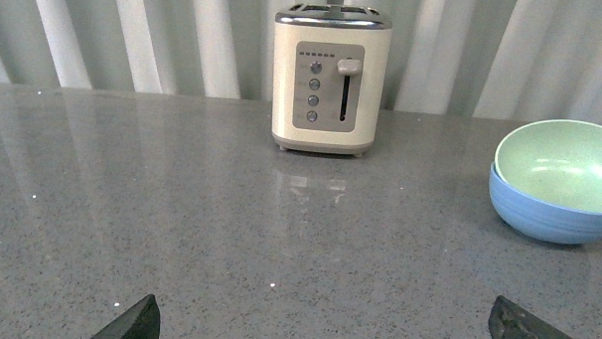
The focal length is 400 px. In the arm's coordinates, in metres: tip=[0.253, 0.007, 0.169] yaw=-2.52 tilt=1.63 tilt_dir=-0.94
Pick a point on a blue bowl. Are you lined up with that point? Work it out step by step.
Blue bowl: at (545, 221)
Where the gripper would land, going straight down: below the image
Error right in the image ≈ 0.237 m
Error up in the image ≈ 0.247 m
Image right, in the arm's axes = (cos(yaw), sin(yaw)) = (cos(-2.52), sin(-2.52)) = (-0.813, -0.582)
Image up, in the arm's axes = (-sin(yaw), cos(yaw)) = (0.582, -0.813)
Move = error right · image right + error up · image up = 0.237 · (-0.813, -0.582) + 0.247 · (0.582, -0.813) = (-0.049, -0.339) m
New position = tip + move = (0.253, 0.007) + (-0.049, -0.339) = (0.204, -0.332) m
Distance to move = √((-0.049)² + (-0.339)²) = 0.343 m
Lined up (within 0.02 m)? 0.343 ≥ 0.02, so no
